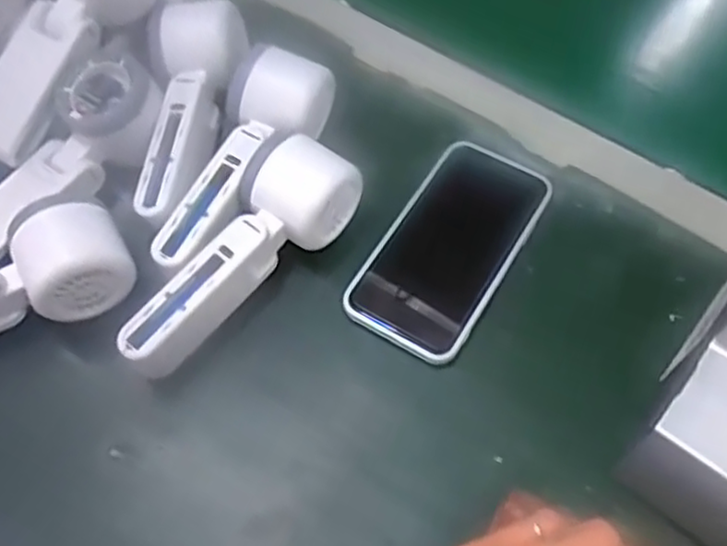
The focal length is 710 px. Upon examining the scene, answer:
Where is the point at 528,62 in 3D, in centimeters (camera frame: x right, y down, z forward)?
(32.3, -41.3, 139.1)

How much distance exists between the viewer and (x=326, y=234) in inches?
16.46

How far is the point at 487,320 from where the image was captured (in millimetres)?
410

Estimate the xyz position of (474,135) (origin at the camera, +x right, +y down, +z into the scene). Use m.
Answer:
(0.072, -0.090, 0.462)

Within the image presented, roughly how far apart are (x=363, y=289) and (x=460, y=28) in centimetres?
104.8

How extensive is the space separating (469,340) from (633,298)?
10.1cm

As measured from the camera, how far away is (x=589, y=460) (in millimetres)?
373

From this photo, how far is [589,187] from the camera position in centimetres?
44.2

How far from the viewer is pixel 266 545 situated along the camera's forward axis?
1.153 feet

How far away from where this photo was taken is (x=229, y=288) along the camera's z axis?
38.9cm

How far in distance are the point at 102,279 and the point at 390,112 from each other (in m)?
0.207

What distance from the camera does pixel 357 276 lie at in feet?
1.375

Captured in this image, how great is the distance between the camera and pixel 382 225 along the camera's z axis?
43.1cm

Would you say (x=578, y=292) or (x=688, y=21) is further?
(x=688, y=21)

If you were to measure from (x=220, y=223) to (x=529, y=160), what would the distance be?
198 mm

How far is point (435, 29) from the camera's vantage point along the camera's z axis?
4.310 feet

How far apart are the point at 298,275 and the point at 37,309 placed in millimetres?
144

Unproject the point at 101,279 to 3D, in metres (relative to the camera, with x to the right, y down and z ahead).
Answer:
(-0.145, 0.004, 0.393)

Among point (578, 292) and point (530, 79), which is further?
point (530, 79)

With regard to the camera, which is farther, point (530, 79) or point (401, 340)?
point (530, 79)

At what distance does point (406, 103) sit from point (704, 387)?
25.5cm
